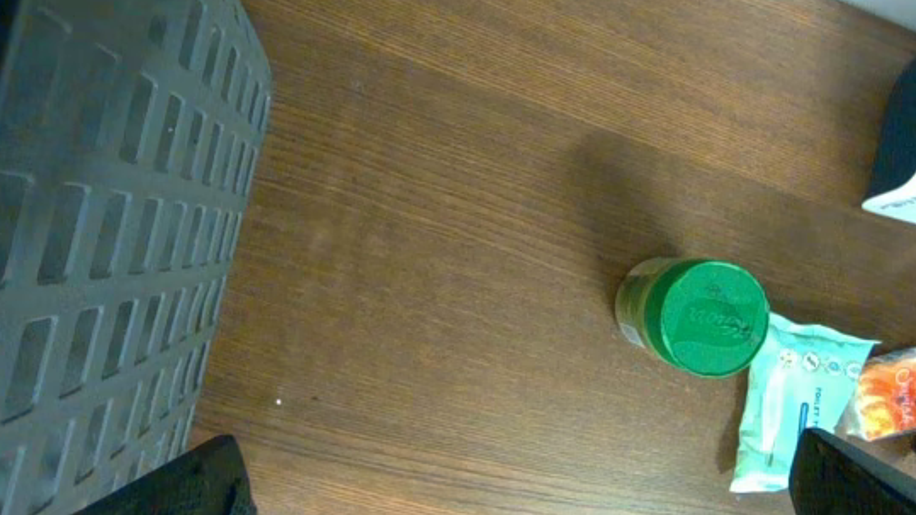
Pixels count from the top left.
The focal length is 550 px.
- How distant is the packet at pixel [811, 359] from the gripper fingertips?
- 13.7 inches
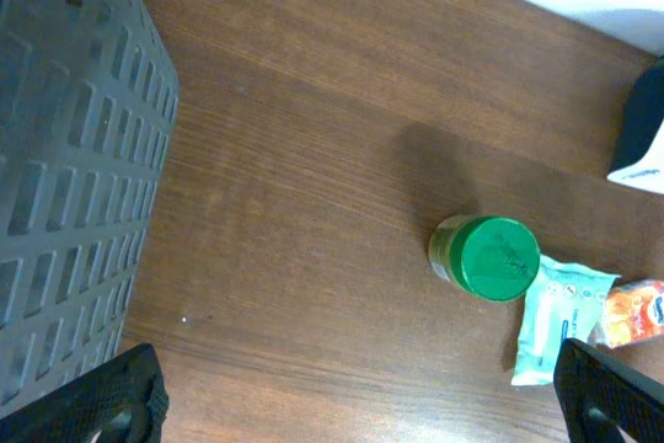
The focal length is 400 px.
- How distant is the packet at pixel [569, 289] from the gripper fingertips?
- 13.7 inches
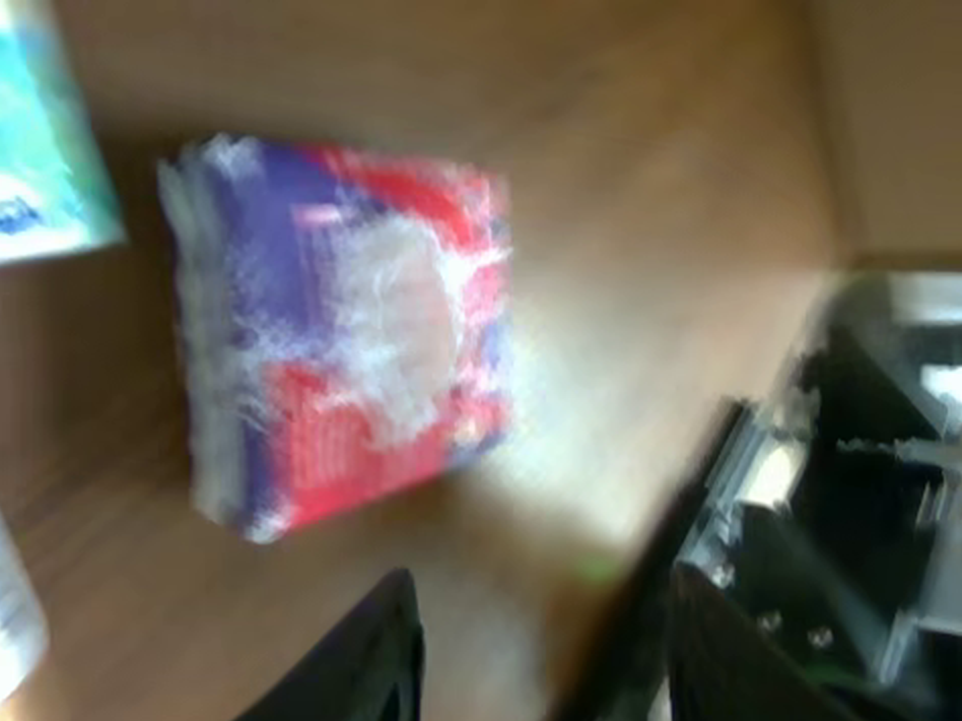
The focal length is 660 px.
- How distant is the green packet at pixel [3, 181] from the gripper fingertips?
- 7.6 inches
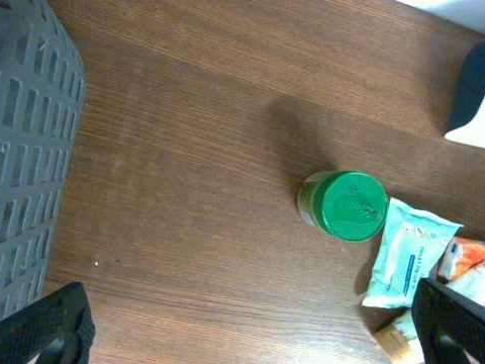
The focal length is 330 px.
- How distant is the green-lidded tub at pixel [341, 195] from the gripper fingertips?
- 8.7 inches
